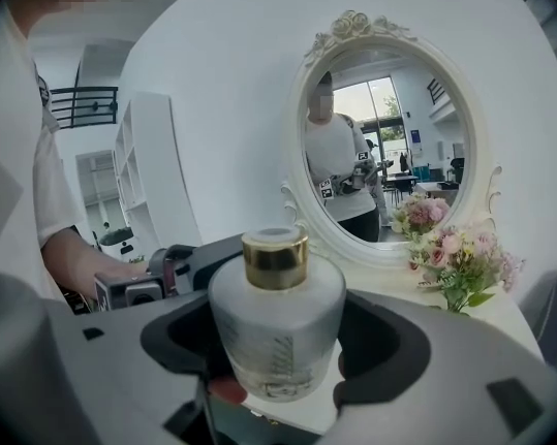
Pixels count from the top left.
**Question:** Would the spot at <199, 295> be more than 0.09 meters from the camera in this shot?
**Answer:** no

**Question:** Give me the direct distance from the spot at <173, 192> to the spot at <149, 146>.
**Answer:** The spot at <149, 146> lies at a distance from the spot at <173, 192> of about 0.291 meters.

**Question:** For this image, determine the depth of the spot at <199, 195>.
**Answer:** From the viewpoint of this photo, the spot at <199, 195> is 0.790 meters away.

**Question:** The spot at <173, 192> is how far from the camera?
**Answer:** The camera depth at the spot at <173, 192> is 0.781 meters.

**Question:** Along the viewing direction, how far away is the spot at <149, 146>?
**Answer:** Measured from the camera, the spot at <149, 146> is 0.643 meters away.

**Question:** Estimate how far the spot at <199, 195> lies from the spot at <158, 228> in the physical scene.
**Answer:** The spot at <199, 195> lies at a distance from the spot at <158, 228> of about 0.286 meters.

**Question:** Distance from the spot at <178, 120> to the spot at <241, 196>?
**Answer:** Going straight from the spot at <241, 196> to the spot at <178, 120> covers 0.643 meters.

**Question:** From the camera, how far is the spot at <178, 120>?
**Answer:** The spot at <178, 120> has a depth from the camera of 0.701 meters.

